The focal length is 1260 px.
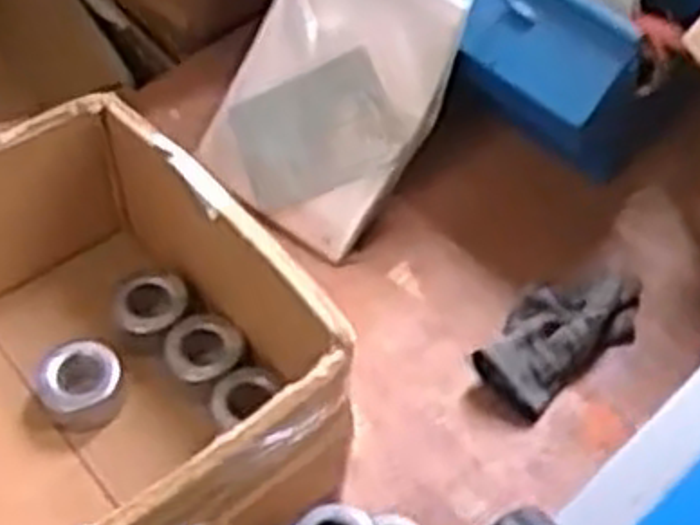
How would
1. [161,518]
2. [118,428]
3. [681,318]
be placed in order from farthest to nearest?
[681,318] > [118,428] > [161,518]

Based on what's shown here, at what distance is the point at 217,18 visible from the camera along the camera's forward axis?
1.207m

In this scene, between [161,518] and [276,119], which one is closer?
[161,518]

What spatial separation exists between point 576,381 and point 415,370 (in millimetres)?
129

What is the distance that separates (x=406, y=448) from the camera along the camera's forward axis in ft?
3.219

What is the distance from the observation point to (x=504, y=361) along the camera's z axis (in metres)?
0.982

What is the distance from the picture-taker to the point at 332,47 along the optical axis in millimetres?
1090

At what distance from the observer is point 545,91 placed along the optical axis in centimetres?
101.3

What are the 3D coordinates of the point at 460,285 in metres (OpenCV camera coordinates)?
(0.095, 0.020, 1.082)

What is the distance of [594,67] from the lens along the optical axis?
99.7 cm

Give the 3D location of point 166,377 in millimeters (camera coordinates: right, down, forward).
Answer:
(-142, 89, 986)

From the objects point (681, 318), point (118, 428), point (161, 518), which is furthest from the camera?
point (681, 318)

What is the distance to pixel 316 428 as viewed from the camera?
0.857 metres

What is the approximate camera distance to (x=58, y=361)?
3.214 feet

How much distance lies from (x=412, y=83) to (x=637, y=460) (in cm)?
43.1

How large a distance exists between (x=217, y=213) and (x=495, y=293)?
28.2cm

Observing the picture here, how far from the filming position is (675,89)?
1.246 meters

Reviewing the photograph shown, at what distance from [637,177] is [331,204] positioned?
11.09 inches

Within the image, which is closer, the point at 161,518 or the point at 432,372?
the point at 161,518

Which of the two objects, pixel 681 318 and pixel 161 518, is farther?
pixel 681 318

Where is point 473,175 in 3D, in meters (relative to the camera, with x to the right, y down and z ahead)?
(0.110, -0.077, 1.123)

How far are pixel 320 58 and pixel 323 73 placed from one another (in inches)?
0.77

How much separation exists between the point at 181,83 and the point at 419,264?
322 mm
